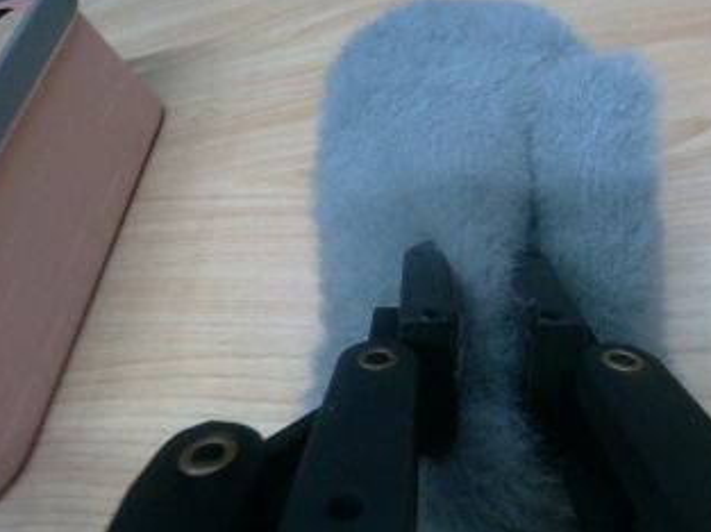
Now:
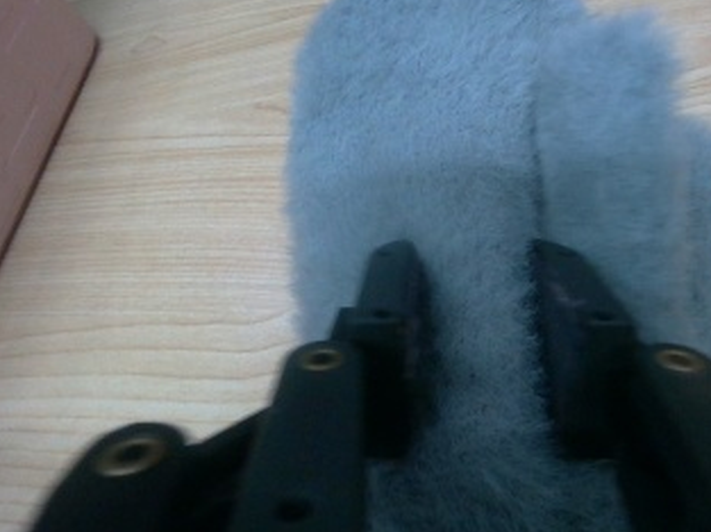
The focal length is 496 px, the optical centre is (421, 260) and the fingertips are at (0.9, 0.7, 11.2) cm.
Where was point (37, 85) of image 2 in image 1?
[119, 153]
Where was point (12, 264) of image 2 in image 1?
[100, 304]
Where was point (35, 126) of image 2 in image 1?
[117, 187]
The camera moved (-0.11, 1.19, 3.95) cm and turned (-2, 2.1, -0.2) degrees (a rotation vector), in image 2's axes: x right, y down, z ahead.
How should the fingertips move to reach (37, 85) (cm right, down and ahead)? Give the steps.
Same point in image 1: (119, 153)
Lens distortion: small
Without the rotation = (119, 153) rotated by (2, -2.1, 0.2) degrees = (91, 131)
Disparity in x = 91 - 37 = 54 px
Pixels from centre = 91 - 421 = -330 px
Depth = (focal length · move right - pixels from centre · move ahead) / disparity = (496 · (-0.11) - (-330) · 3.95) / 54 = (-54.56 - (-1303.5)) / 54 = 1248.94 / 54 = 23.1 cm
Right of the camera ≈ -18.1 cm
Down from the camera ≈ -8.3 cm
Offset = (right, down, depth) - fingertips = (-18.1, -8.3, 23.1) - (0.9, 0.7, 11.2) = (-19.0, -9.0, 11.9) cm
Is that point where the fingertips would close? no
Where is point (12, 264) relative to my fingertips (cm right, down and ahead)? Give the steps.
Same point in image 1: (100, 304)
Lens distortion: small
Without the rotation = (100, 304) rotated by (2, -2.1, 0.2) degrees = (74, 286)
Disparity in x = 74 - 12 = 62 px
Pixels from centre = 74 - 421 = -347 px
Depth = (focal length · move right - pixels from centre · move ahead) / disparity = (496 · (-0.11) - (-347) · 3.95) / 62 = (-54.56 - (-1370.65)) / 62 = 1316.09 / 62 = 21.2 cm
Right of the camera ≈ -17.7 cm
Down from the camera ≈ 0.2 cm
Offset = (right, down, depth) - fingertips = (-17.7, 0.2, 21.2) - (0.9, 0.7, 11.2) = (-18.6, -0.5, 10.0) cm
Is that point where the fingertips would close? no
